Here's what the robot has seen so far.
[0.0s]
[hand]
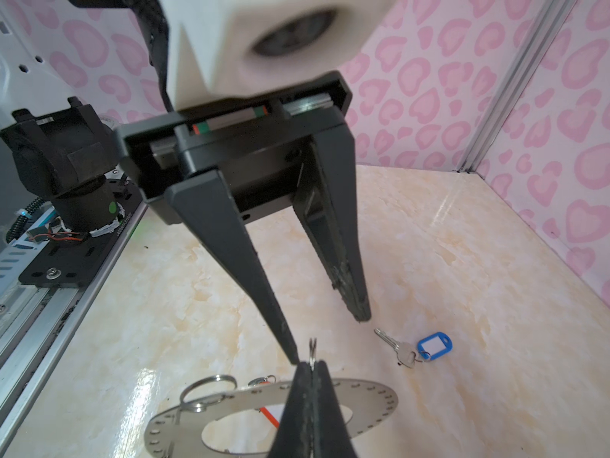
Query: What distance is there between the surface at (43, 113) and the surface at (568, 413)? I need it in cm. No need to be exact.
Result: approx. 61 cm
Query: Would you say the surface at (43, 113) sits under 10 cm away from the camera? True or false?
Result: false
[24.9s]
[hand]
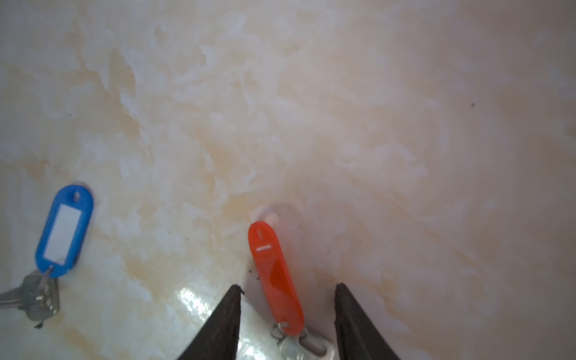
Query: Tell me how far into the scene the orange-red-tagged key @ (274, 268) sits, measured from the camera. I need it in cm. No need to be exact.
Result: approx. 10 cm
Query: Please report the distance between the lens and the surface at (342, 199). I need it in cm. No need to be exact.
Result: approx. 10 cm
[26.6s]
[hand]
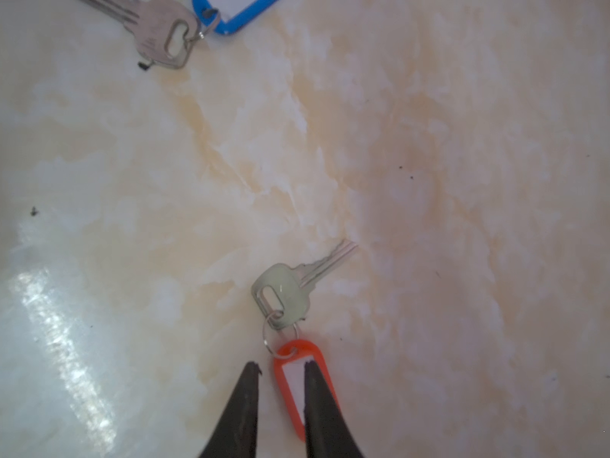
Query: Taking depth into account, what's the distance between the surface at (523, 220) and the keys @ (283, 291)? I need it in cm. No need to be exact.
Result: approx. 15 cm
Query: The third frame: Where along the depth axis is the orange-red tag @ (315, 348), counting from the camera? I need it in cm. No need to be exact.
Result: approx. 12 cm
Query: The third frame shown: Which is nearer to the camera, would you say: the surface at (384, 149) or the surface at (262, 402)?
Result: the surface at (262, 402)
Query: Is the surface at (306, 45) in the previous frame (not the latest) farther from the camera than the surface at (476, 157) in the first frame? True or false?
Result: false
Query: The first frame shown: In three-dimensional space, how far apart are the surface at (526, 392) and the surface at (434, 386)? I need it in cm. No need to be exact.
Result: approx. 11 cm
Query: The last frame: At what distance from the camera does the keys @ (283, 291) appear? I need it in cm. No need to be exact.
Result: approx. 11 cm
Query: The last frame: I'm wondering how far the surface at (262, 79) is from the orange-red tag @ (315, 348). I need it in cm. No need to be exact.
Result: approx. 11 cm
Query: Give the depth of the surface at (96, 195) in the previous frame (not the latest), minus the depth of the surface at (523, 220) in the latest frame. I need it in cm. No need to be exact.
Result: -5 cm
